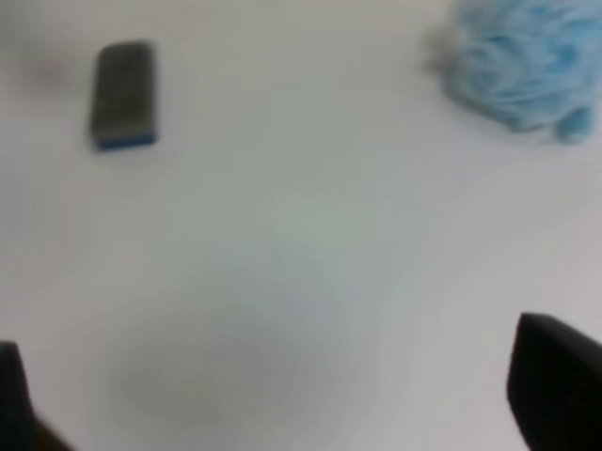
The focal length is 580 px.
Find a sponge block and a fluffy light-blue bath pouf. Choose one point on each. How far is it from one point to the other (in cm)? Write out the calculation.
Sponge block: at (122, 94), depth ~ 52.5 cm
Fluffy light-blue bath pouf: at (521, 67), depth ~ 44.4 cm
Difference across the image ~ 33.0 cm
Depth difference = 52.5 - 44.4 = 8.1 cm
Distance = sqrt(difference across the image**2 + depth difference**2) = sqrt(33.0**2 + 8.1**2) = 34.0 cm
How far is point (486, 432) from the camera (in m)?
0.360
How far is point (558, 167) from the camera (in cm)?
48.0
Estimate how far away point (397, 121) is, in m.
0.512
